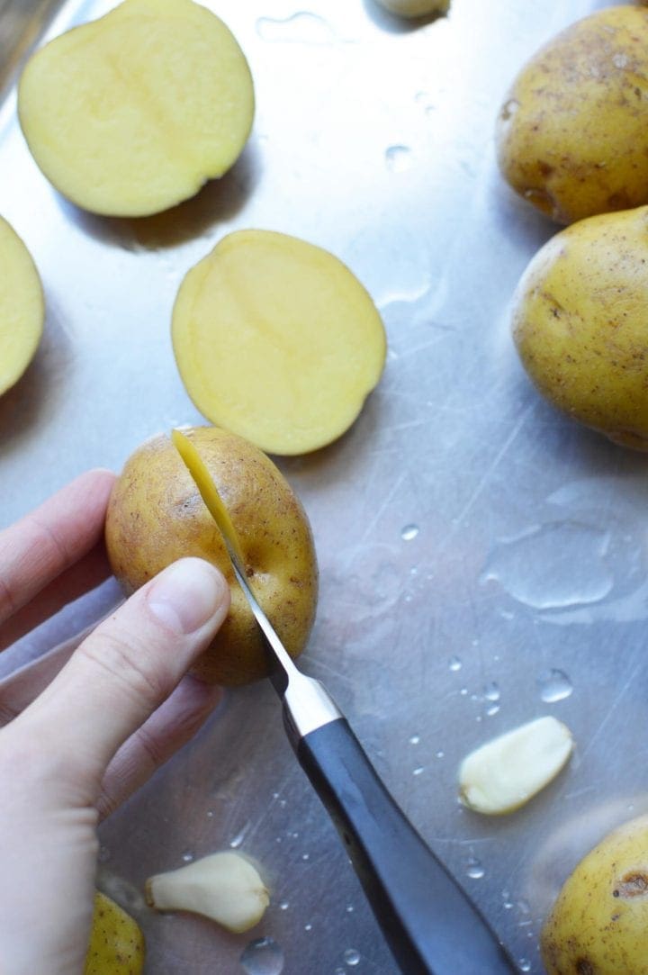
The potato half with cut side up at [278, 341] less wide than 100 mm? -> yes
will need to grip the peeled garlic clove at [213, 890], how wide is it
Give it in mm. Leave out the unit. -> 16
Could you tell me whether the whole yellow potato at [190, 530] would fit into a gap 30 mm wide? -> no
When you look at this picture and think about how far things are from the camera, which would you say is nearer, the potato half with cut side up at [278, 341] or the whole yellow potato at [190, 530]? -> whole yellow potato
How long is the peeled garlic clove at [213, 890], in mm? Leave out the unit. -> 31
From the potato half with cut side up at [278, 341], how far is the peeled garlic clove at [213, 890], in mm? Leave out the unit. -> 141
